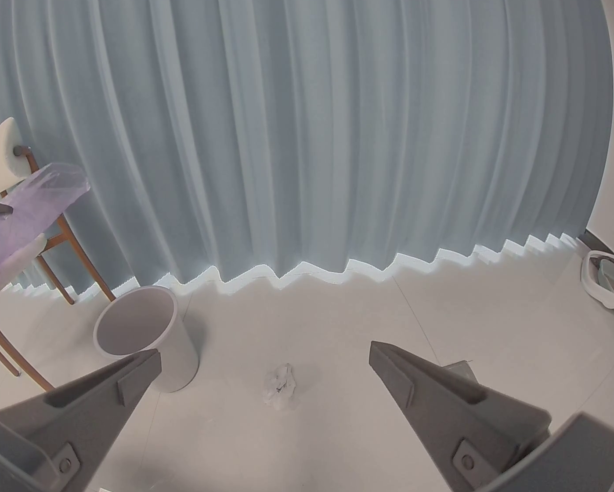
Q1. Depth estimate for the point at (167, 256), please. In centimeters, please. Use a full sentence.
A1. The estimated depth of the point at (167, 256) from the camera is 75.5 cm.

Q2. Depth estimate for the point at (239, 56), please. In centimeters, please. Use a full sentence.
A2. The estimated depth of the point at (239, 56) from the camera is 48.8 cm.

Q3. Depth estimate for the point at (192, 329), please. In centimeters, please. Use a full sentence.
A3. The estimated depth of the point at (192, 329) from the camera is 67.9 cm.

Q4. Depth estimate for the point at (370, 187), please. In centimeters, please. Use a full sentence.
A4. The estimated depth of the point at (370, 187) from the camera is 73.9 cm.

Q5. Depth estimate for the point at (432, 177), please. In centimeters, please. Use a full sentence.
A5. The estimated depth of the point at (432, 177) from the camera is 74.5 cm.

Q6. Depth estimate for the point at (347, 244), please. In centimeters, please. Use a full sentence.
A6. The estimated depth of the point at (347, 244) from the camera is 86.3 cm.

